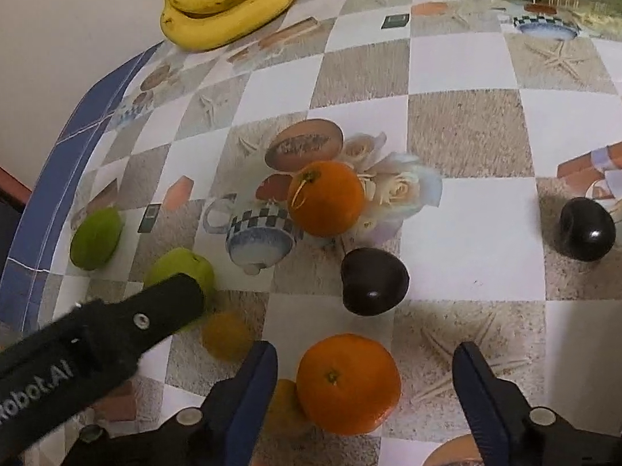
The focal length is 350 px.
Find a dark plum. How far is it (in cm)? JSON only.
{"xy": [373, 289], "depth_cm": 14.0}
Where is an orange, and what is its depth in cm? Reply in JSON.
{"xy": [348, 383], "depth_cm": 11.6}
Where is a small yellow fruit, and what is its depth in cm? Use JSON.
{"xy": [283, 406], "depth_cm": 13.1}
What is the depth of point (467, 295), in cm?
14.8
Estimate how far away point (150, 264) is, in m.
0.22
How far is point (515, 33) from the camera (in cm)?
19.3
